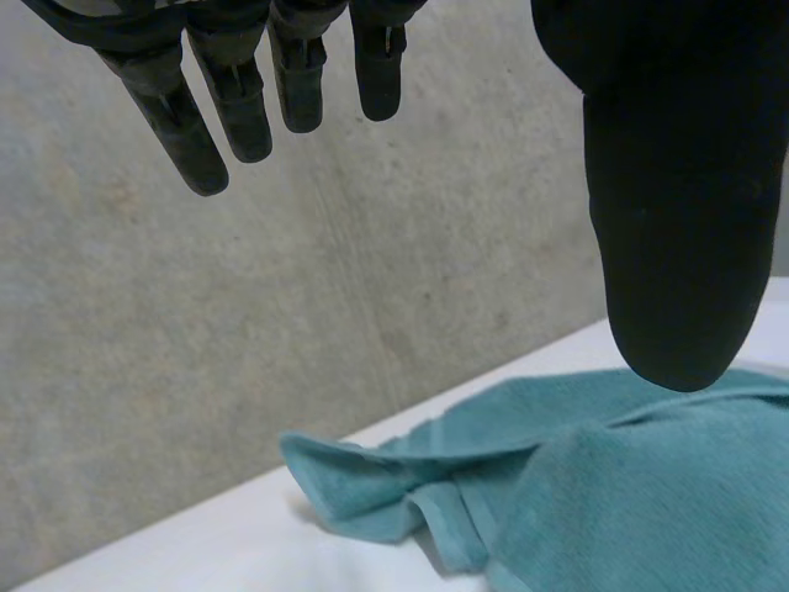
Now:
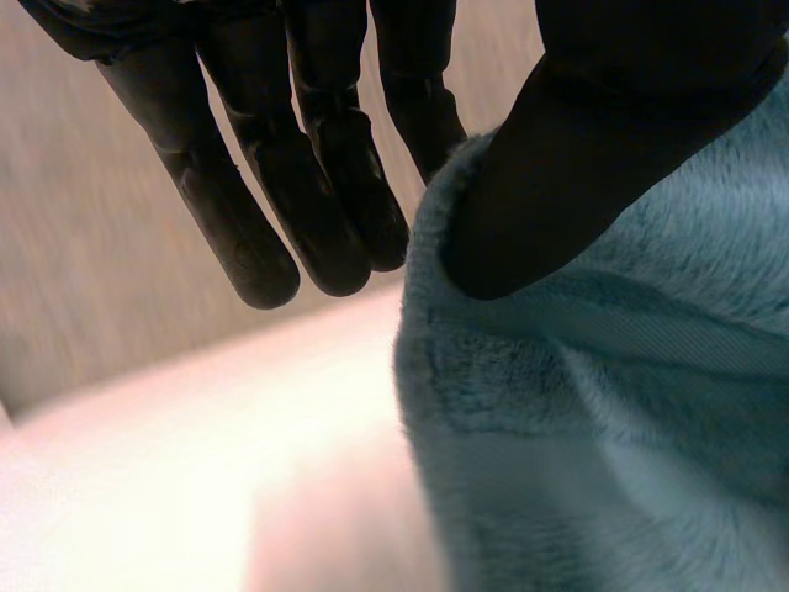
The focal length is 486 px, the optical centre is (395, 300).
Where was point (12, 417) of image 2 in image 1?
out of view
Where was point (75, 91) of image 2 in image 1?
[54, 278]
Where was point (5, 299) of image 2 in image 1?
out of view
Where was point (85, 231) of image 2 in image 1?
[59, 408]
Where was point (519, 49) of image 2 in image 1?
[463, 209]
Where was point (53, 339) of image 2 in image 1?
[18, 522]
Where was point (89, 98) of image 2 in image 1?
[67, 282]
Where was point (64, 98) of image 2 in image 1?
[42, 284]
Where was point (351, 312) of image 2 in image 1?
hidden
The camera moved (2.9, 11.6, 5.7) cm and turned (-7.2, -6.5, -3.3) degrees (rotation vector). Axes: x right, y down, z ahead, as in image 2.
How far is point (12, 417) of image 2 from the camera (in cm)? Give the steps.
In image 1: out of view, so can't triangulate
Depth by eye ≈ 58.5 cm
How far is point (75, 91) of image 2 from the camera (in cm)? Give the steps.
In image 1: (54, 278)
Lens distortion: small
Without the rotation = (54, 278) rotated by (7.2, 6.5, 3.3) degrees = (129, 203)
Disparity in y = 203 - 91 = 112 px
Pixels from centre = 203 - 300 = -97 px
Depth = (focal length × move down - pixels from centre × move ahead) / disparity = (486 × 11.6 - (-97) × 5.7) / 112 = (5637.6 - (-552.9)) / 112 = 6190.5 / 112 = 55.3 cm
